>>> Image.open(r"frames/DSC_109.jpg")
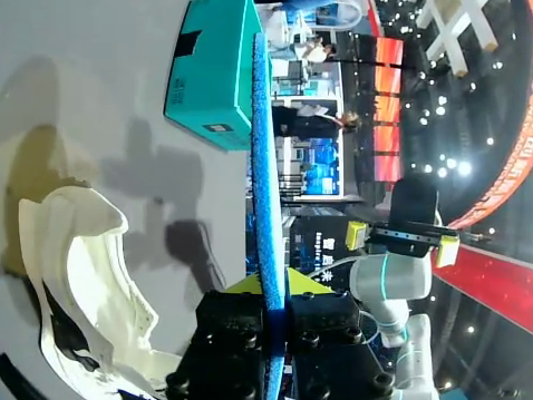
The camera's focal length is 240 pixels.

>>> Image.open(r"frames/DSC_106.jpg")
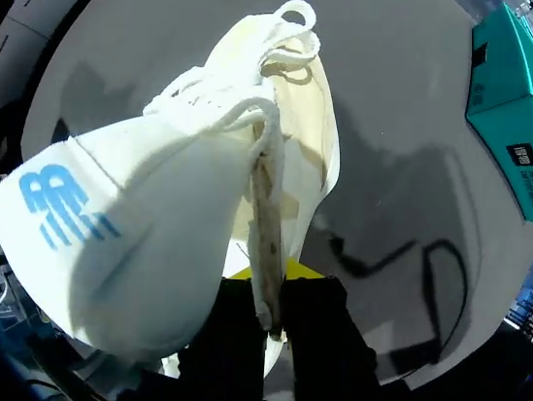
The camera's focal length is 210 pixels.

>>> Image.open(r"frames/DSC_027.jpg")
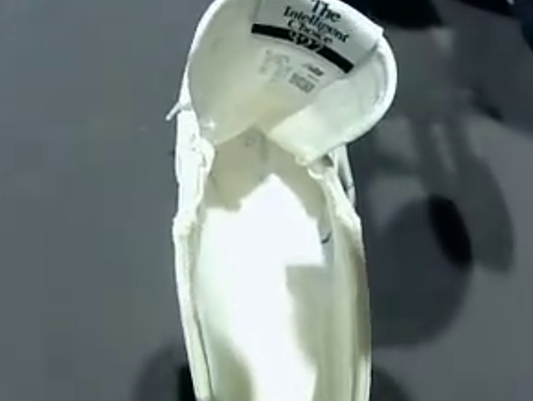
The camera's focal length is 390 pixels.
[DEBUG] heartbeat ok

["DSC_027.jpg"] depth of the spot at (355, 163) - 27.5 centimetres.
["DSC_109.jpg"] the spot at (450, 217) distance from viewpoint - 367.7 centimetres.
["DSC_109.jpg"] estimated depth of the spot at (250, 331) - 6.4 centimetres.
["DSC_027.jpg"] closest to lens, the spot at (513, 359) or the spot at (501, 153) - The spot at (513, 359).
